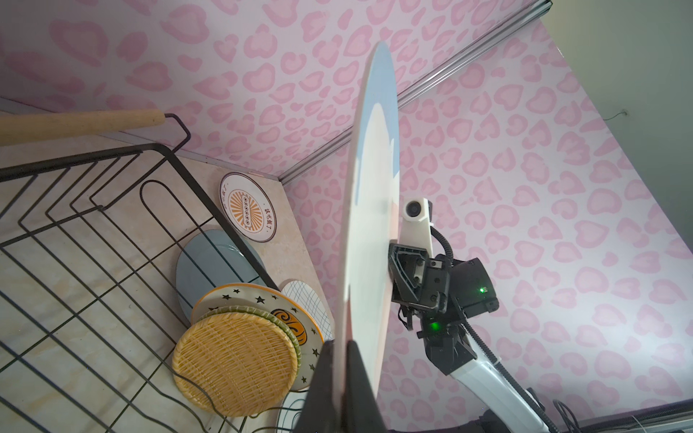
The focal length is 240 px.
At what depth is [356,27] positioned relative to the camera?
1.682 ft

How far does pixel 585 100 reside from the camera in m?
0.66

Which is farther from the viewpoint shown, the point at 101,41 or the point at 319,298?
the point at 319,298

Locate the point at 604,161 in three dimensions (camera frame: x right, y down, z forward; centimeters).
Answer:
(71.9, -13.8, 65.0)

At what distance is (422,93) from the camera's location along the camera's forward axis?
79.4 cm

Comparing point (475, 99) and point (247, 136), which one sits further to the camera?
point (475, 99)

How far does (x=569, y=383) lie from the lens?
67.0 centimetres

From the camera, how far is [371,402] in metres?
0.06

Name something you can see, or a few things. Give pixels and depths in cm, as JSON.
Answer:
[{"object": "star plate", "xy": [262, 300], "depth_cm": 36.1}, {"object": "sunburst plate", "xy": [247, 207], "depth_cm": 67.8}]

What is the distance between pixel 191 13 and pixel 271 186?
518 mm

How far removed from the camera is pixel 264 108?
0.60m

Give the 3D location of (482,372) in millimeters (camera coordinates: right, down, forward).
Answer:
(222, 223, 370)

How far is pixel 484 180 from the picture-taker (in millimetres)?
746

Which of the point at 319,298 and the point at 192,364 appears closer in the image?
the point at 192,364

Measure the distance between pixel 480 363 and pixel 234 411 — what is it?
39.2 cm

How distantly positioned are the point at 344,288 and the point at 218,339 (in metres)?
0.36

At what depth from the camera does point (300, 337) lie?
1.247 ft

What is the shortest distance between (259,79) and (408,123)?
510 millimetres
